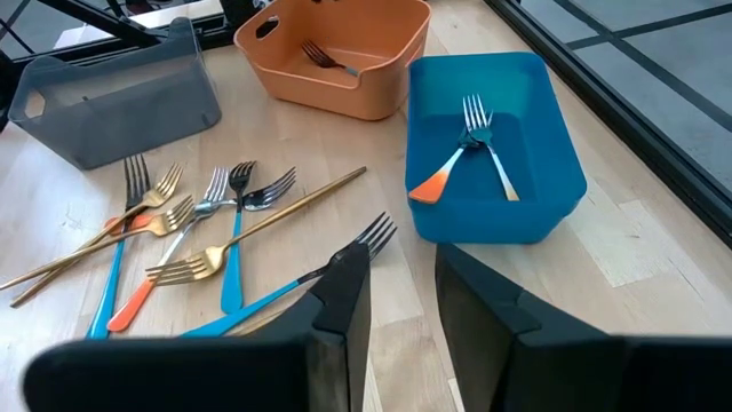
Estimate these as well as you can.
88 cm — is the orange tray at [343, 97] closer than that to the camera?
Yes.
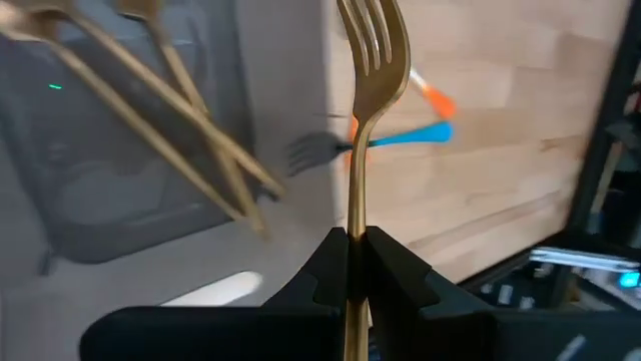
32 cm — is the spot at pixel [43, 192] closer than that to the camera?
Yes.
